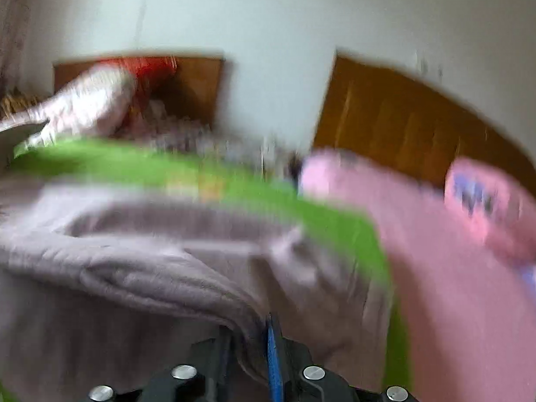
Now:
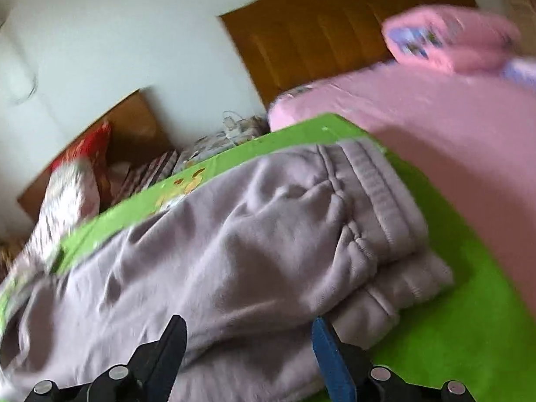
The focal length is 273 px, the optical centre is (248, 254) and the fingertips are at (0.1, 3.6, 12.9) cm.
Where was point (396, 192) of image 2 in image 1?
[379, 345]
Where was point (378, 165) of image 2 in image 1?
[382, 316]
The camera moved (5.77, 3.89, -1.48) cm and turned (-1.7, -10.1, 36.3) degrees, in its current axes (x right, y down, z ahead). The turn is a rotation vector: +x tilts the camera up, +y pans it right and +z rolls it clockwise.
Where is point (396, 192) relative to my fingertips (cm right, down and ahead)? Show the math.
Match in image 1: (379, 345)
Lens distortion: too large to triangulate
Depth ≈ 18.8 cm
Right of the camera ≈ 11.7 cm
Down from the camera ≈ -4.9 cm
Offset = (right, down, depth) - fingertips = (11.7, -4.9, 18.8) - (0.1, 3.6, 12.9) = (11.6, -8.5, 5.9) cm
Between the fingers? no
